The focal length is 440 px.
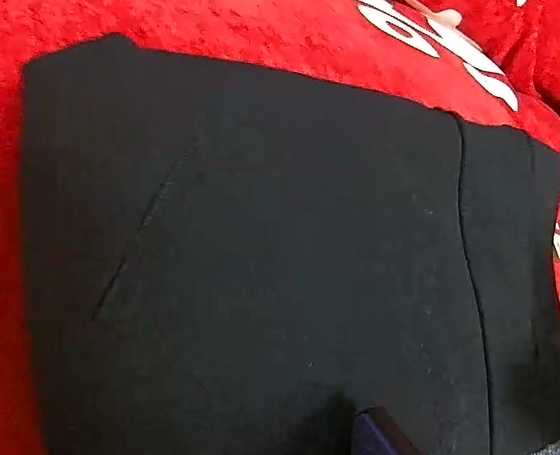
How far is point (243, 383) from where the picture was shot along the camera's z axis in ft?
0.365

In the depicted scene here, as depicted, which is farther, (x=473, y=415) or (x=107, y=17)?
(x=107, y=17)

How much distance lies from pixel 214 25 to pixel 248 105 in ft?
0.455

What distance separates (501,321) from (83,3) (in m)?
0.268

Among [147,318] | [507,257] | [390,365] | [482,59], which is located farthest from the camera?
[482,59]

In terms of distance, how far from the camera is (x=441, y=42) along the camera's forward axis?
0.510 metres

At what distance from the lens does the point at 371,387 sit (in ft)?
0.418

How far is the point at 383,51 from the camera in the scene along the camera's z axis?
0.359 meters

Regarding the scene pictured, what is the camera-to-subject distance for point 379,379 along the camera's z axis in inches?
5.11

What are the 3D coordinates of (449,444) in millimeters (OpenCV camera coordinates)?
(65, 73, 135)

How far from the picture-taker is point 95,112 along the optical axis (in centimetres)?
12.6

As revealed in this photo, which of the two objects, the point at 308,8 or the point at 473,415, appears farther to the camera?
the point at 308,8

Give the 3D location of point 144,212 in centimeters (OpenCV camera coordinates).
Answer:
(-3.7, -0.4, 11.7)

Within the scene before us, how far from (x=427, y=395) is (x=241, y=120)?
0.363ft

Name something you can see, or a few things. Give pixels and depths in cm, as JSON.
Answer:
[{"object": "black pants", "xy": [251, 254], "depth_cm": 12.4}]

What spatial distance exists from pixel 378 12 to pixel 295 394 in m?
0.427

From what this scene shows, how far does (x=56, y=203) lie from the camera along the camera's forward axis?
0.112 meters

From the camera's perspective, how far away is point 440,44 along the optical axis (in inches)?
19.70
